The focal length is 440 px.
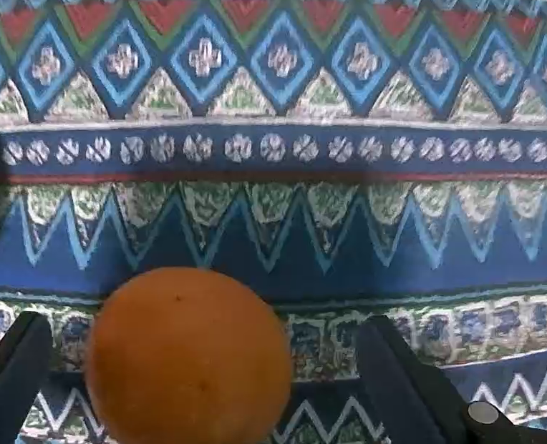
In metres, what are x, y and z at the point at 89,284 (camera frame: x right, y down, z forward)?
(-0.071, 0.025, 0.161)

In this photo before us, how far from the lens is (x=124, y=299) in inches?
4.68

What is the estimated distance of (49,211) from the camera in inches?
6.53

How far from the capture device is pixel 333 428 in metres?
0.153

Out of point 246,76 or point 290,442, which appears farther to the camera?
point 246,76

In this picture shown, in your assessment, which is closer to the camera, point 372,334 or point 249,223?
point 372,334

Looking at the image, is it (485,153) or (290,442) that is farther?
(485,153)

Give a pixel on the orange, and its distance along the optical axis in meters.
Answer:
[187,363], 0.110 meters

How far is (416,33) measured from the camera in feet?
0.617

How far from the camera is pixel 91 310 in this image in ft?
0.520

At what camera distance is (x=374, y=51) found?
18.7 centimetres

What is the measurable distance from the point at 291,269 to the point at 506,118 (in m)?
0.126

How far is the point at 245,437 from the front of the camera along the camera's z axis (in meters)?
0.116

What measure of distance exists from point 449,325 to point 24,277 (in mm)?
173

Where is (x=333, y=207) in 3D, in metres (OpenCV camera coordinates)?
(0.024, -0.006, 0.176)

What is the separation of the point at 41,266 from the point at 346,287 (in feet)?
0.401

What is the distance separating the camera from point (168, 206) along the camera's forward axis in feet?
0.562

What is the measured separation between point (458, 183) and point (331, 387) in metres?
0.100
